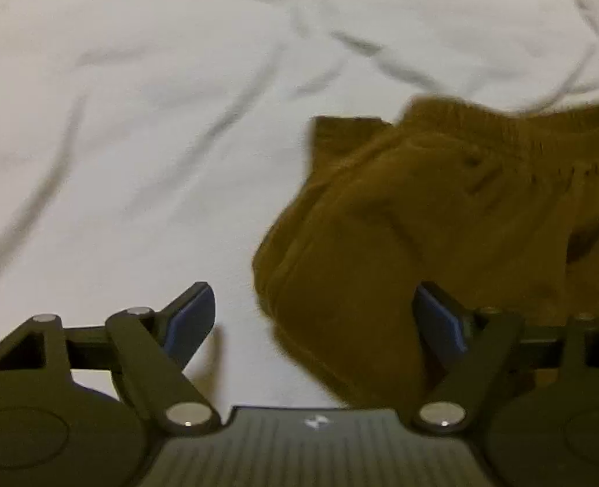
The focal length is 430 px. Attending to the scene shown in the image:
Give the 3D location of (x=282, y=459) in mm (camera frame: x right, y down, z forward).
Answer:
(-3, 32, 57)

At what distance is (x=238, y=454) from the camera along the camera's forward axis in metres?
0.058

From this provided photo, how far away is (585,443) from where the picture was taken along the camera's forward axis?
0.049m

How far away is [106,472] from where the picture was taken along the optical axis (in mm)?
50

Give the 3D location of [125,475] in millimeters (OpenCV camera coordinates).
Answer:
(-24, 33, 50)

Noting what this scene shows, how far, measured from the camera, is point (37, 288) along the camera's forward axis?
0.206m

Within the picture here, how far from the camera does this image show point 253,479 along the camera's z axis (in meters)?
0.054

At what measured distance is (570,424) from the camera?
0.177 ft

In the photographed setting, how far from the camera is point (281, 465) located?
56 mm

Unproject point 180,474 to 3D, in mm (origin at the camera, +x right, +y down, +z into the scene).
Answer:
(-17, 33, 53)

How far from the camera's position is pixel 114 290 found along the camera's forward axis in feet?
0.692

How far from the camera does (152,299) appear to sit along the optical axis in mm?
211
